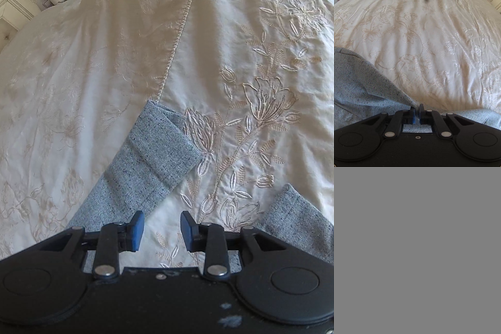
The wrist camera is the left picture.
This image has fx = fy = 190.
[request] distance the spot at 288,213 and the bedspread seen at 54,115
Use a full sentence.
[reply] The distance of the spot at 288,213 from the bedspread seen at 54,115 is about 0.419 meters.
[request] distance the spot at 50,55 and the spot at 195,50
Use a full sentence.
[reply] The distance of the spot at 50,55 from the spot at 195,50 is about 0.485 meters.
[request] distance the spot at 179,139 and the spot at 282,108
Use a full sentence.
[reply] The distance of the spot at 179,139 from the spot at 282,108 is about 0.118 meters.
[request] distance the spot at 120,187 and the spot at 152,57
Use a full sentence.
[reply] The distance of the spot at 120,187 from the spot at 152,57 is about 0.181 meters.
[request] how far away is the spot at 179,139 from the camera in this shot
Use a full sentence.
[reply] Looking through the camera, the spot at 179,139 is about 0.202 meters away.
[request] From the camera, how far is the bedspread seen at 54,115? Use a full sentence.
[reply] From the viewpoint of this photo, the bedspread seen at 54,115 is 0.333 meters away.
